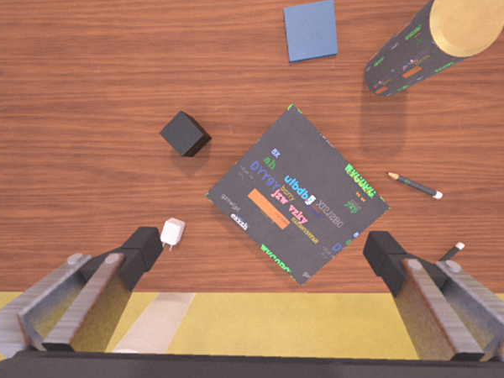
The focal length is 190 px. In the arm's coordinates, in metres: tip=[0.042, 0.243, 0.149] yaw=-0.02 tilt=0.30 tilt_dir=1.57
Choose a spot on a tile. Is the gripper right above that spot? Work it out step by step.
Tile: at (311, 31)
Where the gripper would land: (264, 189)
Error right in the image ≈ 0.064 m
Error up in the image ≈ 0.222 m
Image right, in the arm's axes = (cos(yaw), sin(yaw)) = (cos(-0.02), sin(-0.02)) = (1.000, -0.020)
Image up, in the arm's axes = (-sin(yaw), cos(yaw)) = (0.020, 1.000)
Move = error right × image right + error up × image up = 0.064 × (1.000, -0.020) + 0.222 × (0.020, 1.000) = (0.068, 0.221) m
Goal = tip + move = (0.042, 0.243) + (0.068, 0.221) = (0.110, 0.464) m
Length of the move = √(0.068² + 0.221²) = 0.231 m
Lined up (within 0.02 m)? 0.231 ≥ 0.02, so no
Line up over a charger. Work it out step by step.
Charger: at (172, 232)
Where the gripper would land: (264, 189)
Error right in the image ≈ -0.145 m
Error up in the image ≈ -0.074 m
Image right, in the arm's axes = (cos(yaw), sin(yaw)) = (cos(-0.02), sin(-0.02)) = (1.000, -0.020)
Image up, in the arm's axes = (-sin(yaw), cos(yaw)) = (0.020, 1.000)
Move = error right × image right + error up × image up = -0.145 × (1.000, -0.020) + (-0.074) × (0.020, 1.000) = (-0.146, -0.071) m
Goal = tip + move = (0.042, 0.243) + (-0.146, -0.071) = (-0.104, 0.172) m
Length of the move = √((-0.146)² + (-0.071)²) = 0.162 m
Already lined up (within 0.02 m)? 0.162 ≥ 0.02, so no
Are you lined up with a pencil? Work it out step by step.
Pencil: at (415, 185)
Where the gripper would land: (264, 189)
Error right in the image ≈ 0.236 m
Error up in the image ≈ 0.005 m
Image right, in the arm's axes = (cos(yaw), sin(yaw)) = (cos(-0.02), sin(-0.02)) = (1.000, -0.020)
Image up, in the arm's axes = (-sin(yaw), cos(yaw)) = (0.020, 1.000)
Move = error right × image right + error up × image up = 0.236 × (1.000, -0.020) + 0.005 × (0.020, 1.000) = (0.236, 0.000) m
Goal = tip + move = (0.042, 0.243) + (0.236, 0.000) = (0.278, 0.243) m
Length of the move = √(0.236² + 0.000²) = 0.236 m
Lined up (within 0.02 m)? 0.236 ≥ 0.02, so no
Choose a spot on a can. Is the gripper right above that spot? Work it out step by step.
Can: at (438, 37)
Where the gripper would land: (264, 189)
Error right in the image ≈ 0.152 m
Error up in the image ≈ 0.151 m
Image right, in the arm's axes = (cos(yaw), sin(yaw)) = (cos(-0.02), sin(-0.02)) = (1.000, -0.020)
Image up, in the arm's axes = (-sin(yaw), cos(yaw)) = (0.020, 1.000)
Move = error right × image right + error up × image up = 0.152 × (1.000, -0.020) + 0.151 × (0.020, 1.000) = (0.155, 0.148) m
Goal = tip + move = (0.042, 0.243) + (0.155, 0.148) = (0.197, 0.391) m
Length of the move = √(0.155² + 0.148²) = 0.214 m
Lined up (within 0.02 m)? 0.214 ≥ 0.02, so no
